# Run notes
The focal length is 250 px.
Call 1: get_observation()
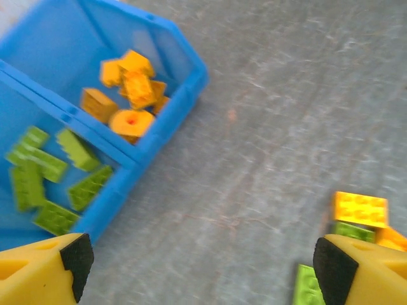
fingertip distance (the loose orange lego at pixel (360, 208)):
25.1 centimetres
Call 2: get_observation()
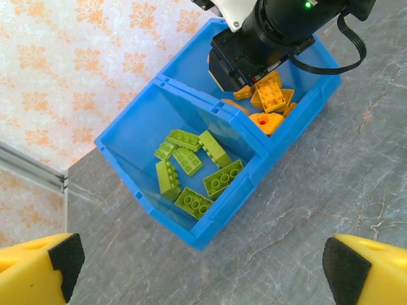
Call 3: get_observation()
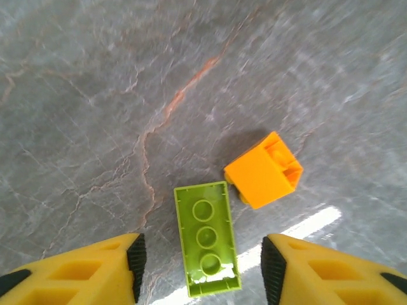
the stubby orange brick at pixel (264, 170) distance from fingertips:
6.3 centimetres
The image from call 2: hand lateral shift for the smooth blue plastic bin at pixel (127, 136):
left: 13.5 centimetres
